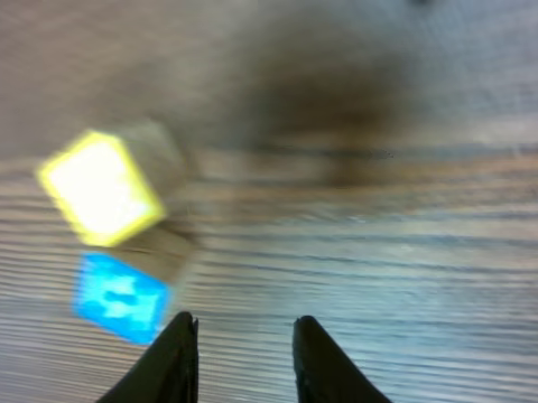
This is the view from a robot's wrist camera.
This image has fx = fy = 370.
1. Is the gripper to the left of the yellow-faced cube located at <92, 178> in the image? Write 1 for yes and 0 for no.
0
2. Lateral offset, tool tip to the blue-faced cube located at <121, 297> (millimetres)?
47 millimetres to the left
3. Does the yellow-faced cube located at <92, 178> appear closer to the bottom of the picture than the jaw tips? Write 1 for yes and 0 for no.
0
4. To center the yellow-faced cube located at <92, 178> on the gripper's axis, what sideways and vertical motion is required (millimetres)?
51 millimetres to the left and 29 millimetres up
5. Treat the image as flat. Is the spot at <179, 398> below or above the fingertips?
below
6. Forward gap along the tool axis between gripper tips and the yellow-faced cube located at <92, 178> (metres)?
0.035 metres
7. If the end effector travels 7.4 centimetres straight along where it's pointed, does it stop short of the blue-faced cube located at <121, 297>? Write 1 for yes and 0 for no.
0
